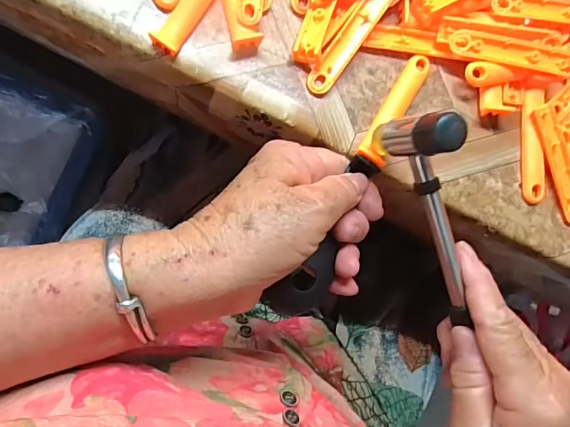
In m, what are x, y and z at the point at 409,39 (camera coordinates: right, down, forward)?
(0.073, -0.103, 0.276)

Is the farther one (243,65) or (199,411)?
(243,65)

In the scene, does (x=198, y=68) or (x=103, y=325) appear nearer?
(x=103, y=325)

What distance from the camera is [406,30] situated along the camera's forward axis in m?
0.275

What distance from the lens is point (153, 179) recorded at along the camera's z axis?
381 millimetres

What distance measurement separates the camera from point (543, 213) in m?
0.287

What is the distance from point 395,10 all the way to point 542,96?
10.6 cm

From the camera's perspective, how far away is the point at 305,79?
26.2 cm

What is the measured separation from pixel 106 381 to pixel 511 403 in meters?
0.192

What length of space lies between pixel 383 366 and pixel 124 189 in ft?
0.920

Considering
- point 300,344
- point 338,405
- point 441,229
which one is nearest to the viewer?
point 441,229

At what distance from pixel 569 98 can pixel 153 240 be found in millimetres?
265

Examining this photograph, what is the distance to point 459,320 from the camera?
0.241m

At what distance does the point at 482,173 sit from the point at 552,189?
4.7 centimetres

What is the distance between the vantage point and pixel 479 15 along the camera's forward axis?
281mm

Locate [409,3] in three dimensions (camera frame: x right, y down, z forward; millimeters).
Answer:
(72, -121, 272)

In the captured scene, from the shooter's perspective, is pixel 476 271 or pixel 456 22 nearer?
pixel 476 271

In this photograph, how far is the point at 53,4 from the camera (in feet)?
0.775

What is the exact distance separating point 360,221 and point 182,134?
0.673 ft

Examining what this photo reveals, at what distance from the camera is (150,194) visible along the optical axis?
14.88 inches

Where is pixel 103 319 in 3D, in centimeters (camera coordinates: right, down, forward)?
(-7.9, 4.7, 18.8)

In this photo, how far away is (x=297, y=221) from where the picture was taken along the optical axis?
0.203 meters

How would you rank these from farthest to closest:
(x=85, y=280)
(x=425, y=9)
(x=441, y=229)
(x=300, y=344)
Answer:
(x=300, y=344) > (x=425, y=9) > (x=441, y=229) > (x=85, y=280)
